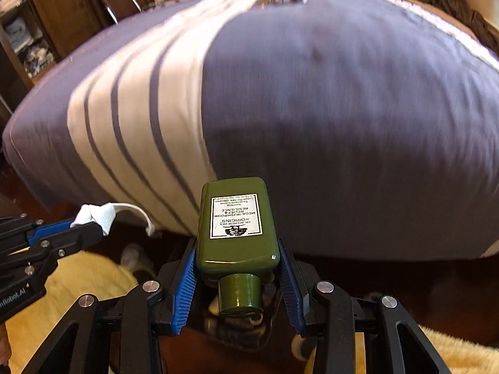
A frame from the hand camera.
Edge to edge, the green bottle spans four centimetres.
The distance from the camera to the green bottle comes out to ten centimetres.
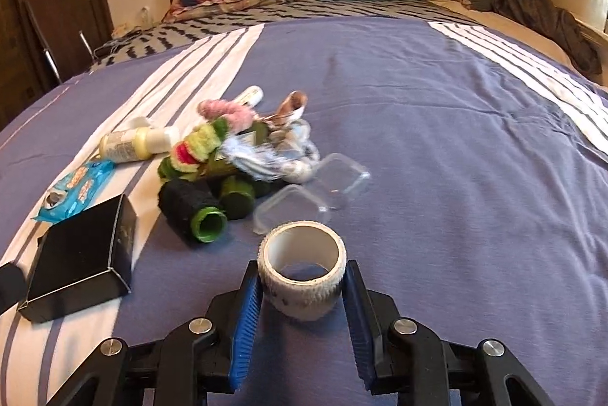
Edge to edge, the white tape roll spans three centimetres.
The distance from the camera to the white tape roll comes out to thirteen centimetres.
